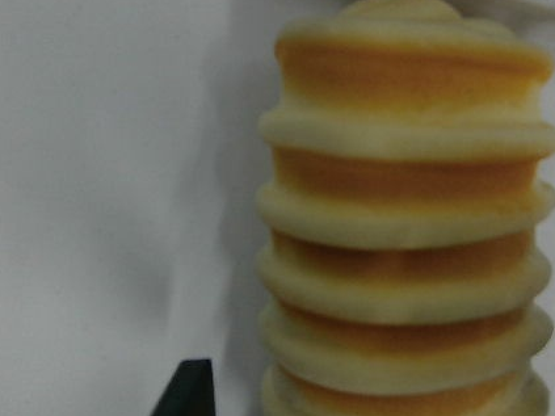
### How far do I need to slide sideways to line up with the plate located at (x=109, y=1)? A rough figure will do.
69 millimeters to the left

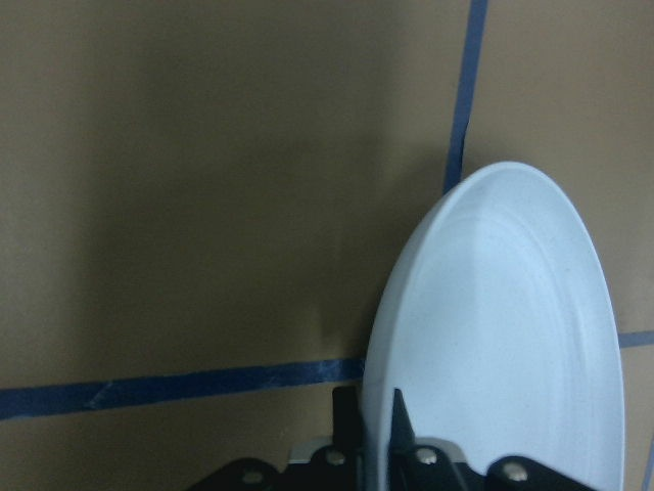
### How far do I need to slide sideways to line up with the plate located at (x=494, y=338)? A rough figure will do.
63 millimeters to the right

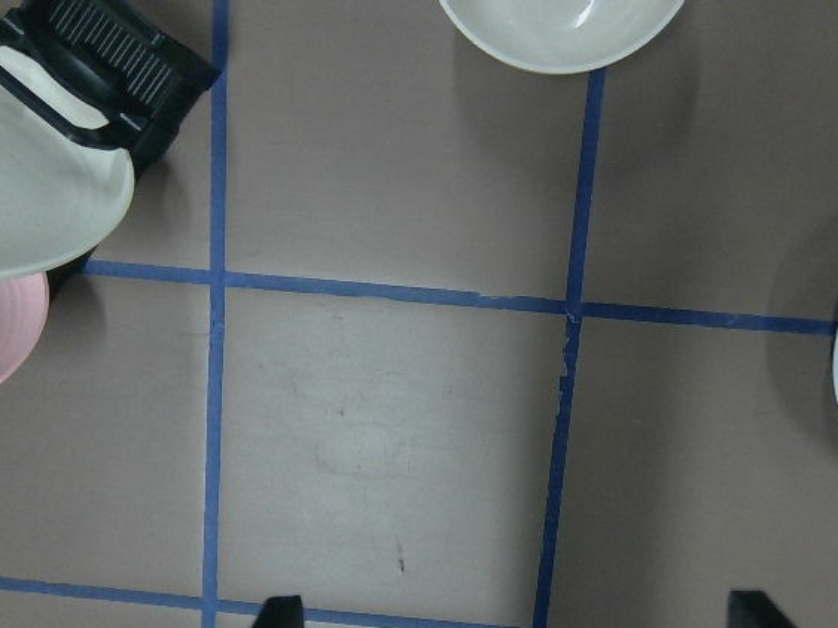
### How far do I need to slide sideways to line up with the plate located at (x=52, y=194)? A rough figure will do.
257 millimeters to the left

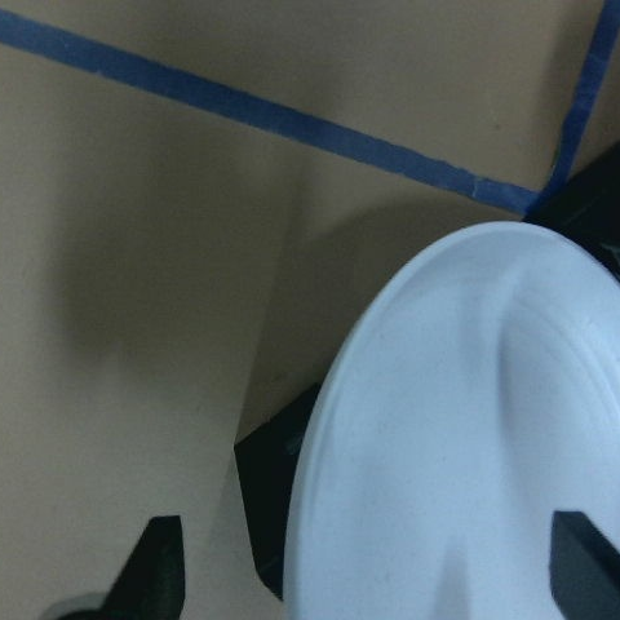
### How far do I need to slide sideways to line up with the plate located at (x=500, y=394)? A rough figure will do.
51 millimeters to the right

